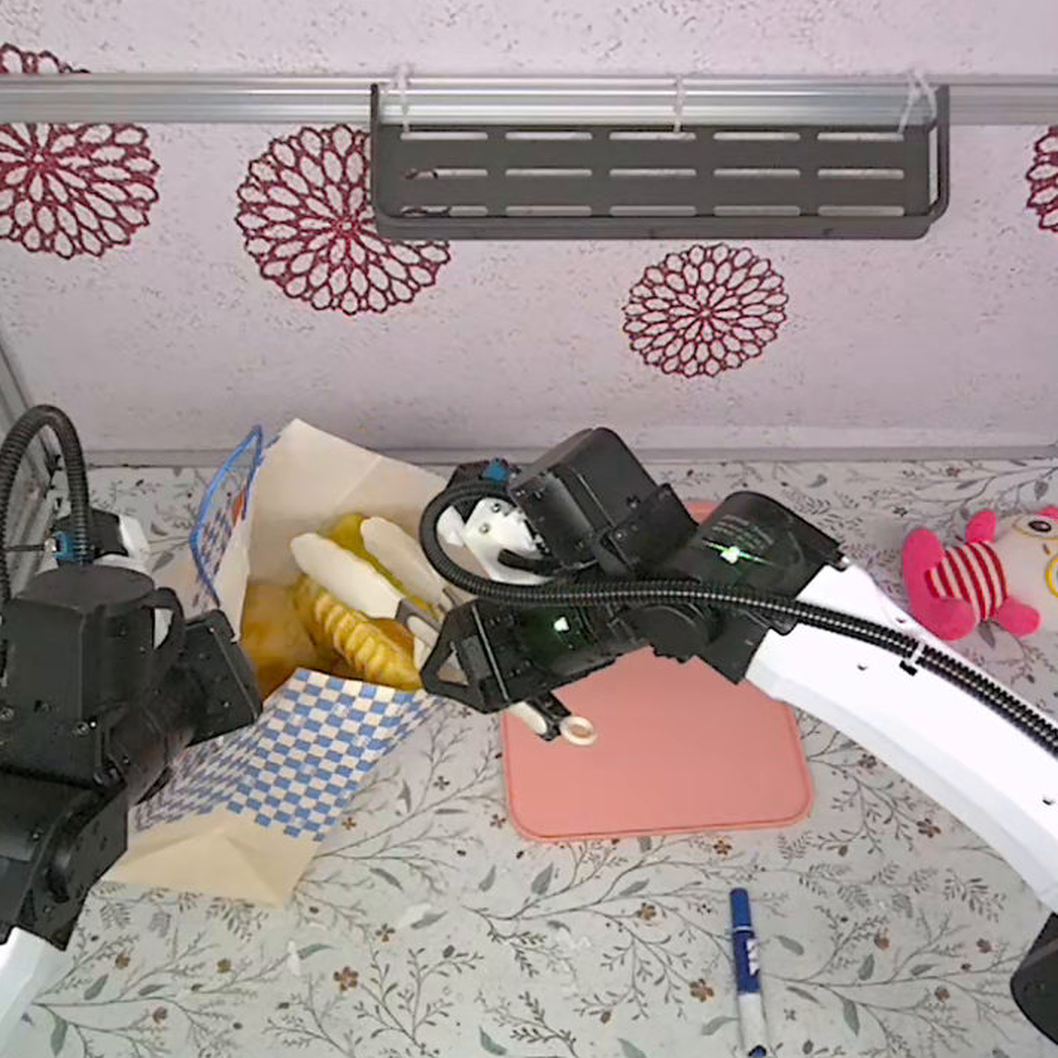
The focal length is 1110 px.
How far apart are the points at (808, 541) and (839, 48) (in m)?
0.596
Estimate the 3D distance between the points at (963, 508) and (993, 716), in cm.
77.1
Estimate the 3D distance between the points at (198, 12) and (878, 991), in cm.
95.6
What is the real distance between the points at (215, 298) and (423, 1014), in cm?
71.2
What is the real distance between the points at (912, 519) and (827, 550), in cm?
71.7
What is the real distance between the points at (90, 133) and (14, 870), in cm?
75.6
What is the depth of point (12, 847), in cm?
45.9
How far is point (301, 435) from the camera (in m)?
0.843
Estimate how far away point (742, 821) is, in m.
0.964
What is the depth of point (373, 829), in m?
0.956
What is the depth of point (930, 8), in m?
0.912
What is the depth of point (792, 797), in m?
0.968
